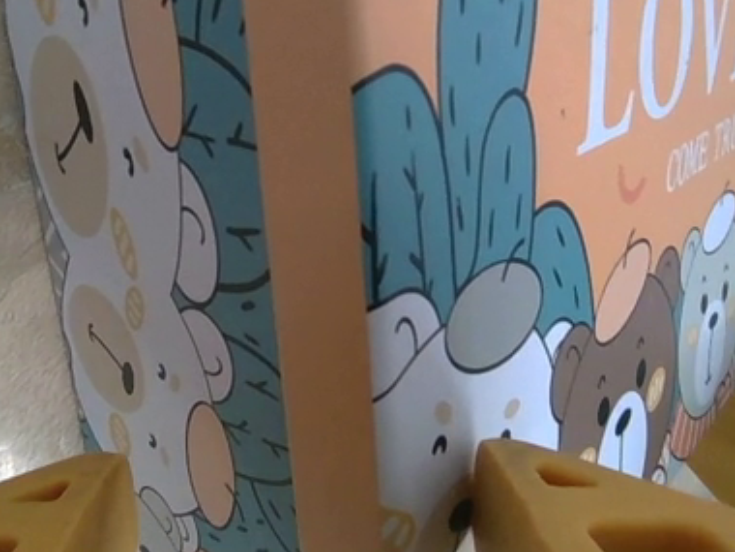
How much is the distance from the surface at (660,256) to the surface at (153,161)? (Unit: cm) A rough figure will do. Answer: 9
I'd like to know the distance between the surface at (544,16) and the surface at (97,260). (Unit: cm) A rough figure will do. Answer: 7
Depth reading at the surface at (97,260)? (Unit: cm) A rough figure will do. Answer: 11
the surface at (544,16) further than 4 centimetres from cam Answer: yes
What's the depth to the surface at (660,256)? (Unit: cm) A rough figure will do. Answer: 14
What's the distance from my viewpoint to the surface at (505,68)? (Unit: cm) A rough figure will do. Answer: 8
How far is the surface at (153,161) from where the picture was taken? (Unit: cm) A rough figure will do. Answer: 9
